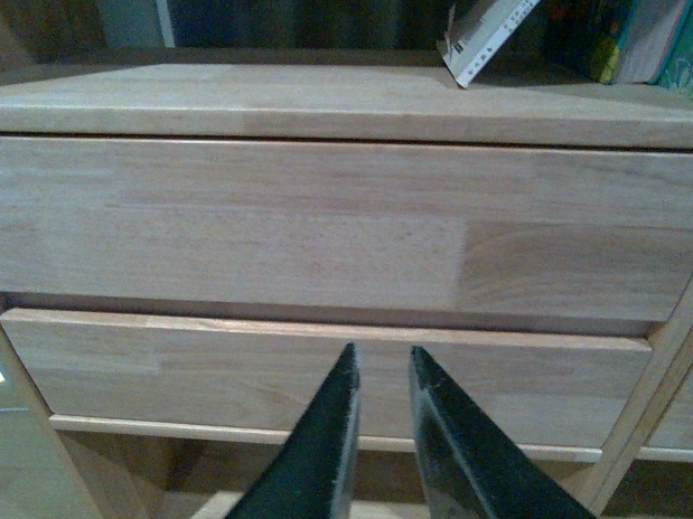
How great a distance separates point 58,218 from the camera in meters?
0.33

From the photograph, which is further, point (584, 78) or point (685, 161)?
point (584, 78)

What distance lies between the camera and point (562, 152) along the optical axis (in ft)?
0.93

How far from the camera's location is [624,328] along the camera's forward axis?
0.37 m

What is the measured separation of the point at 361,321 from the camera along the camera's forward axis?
1.242 ft

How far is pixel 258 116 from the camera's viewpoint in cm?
28.3

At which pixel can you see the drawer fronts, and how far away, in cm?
[321, 227], 31.9 cm

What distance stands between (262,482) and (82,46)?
589mm

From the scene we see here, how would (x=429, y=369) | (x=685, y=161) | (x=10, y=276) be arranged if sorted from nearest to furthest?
(x=429, y=369), (x=685, y=161), (x=10, y=276)

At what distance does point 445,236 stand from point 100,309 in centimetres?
30.1

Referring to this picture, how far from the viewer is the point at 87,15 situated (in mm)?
509

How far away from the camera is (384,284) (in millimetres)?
343

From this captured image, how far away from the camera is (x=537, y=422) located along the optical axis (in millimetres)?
417

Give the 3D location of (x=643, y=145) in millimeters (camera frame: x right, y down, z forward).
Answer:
(184, -70, 277)

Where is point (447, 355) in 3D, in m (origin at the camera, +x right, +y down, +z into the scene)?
(0.085, 0.080, 0.375)

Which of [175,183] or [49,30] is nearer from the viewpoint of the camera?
[175,183]

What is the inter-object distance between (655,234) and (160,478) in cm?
75.4

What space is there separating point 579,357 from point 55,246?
431 mm
